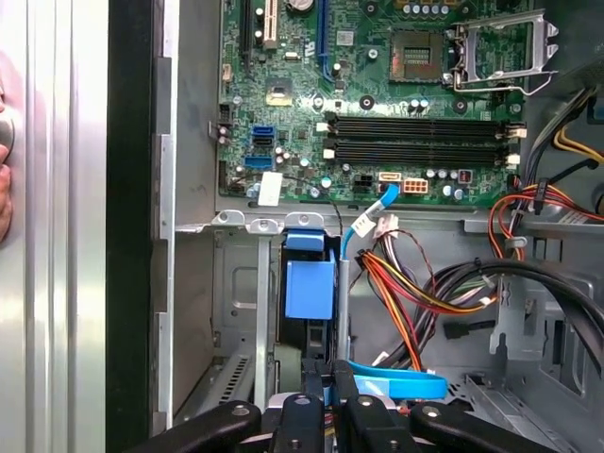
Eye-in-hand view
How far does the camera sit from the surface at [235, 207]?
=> roughly 31.4 cm
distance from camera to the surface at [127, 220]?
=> roughly 15.3 cm
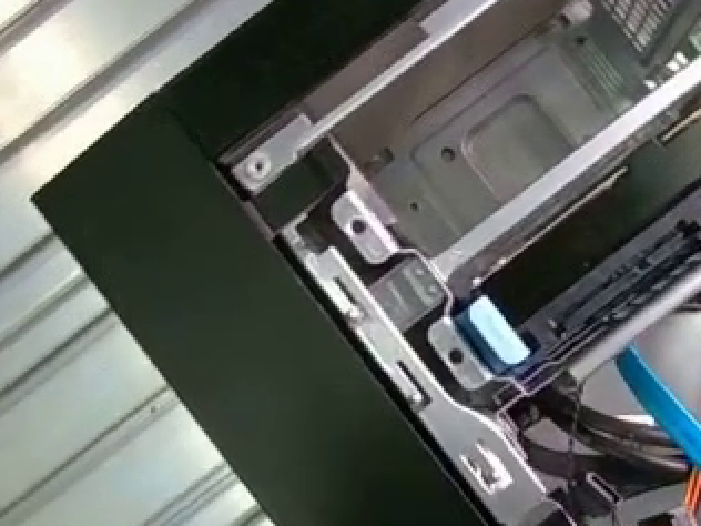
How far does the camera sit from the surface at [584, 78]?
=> roughly 34.5 cm
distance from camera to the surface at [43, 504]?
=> roughly 37.5 cm
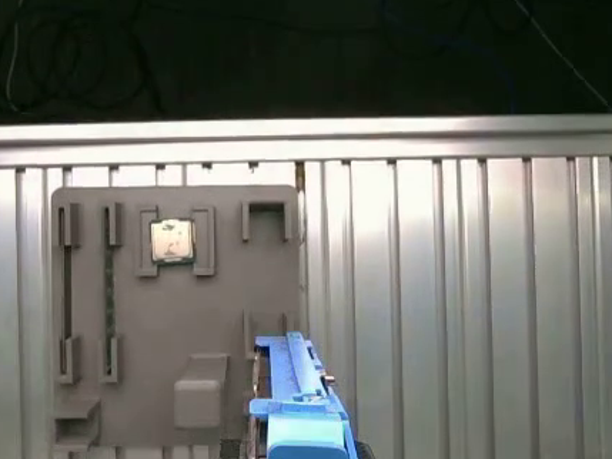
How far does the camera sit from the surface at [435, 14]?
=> roughly 139.0 cm
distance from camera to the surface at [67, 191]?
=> roughly 46.2 cm
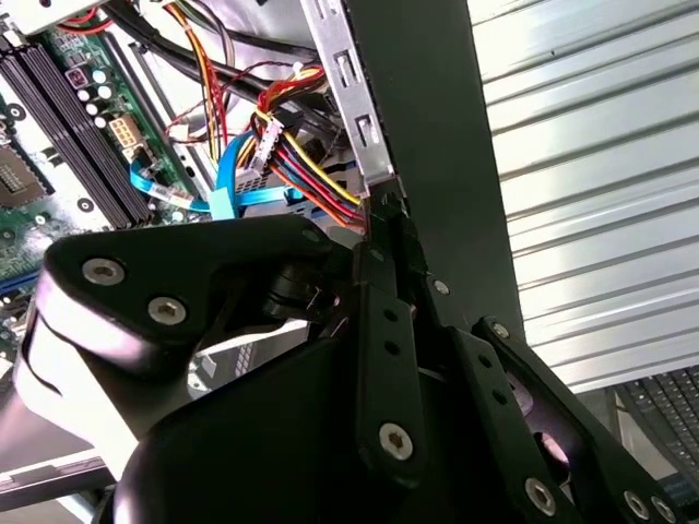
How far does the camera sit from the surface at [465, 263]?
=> roughly 18.3 cm
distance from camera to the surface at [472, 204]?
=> roughly 16.8 cm
